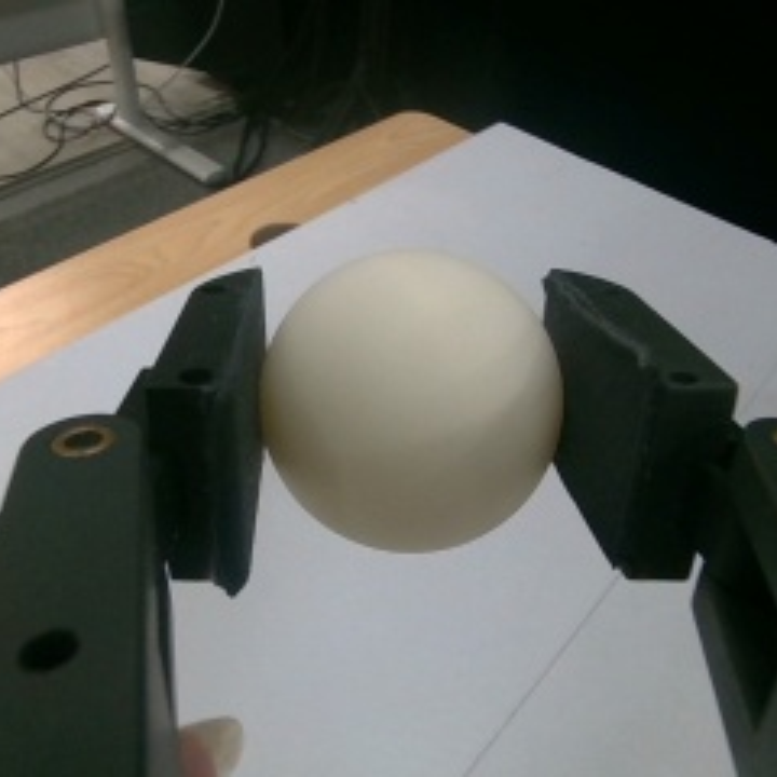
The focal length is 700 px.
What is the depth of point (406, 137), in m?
0.647
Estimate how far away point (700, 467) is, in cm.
8.3
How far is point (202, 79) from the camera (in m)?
2.237
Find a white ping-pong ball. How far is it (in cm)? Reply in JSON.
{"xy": [409, 390], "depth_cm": 9.6}
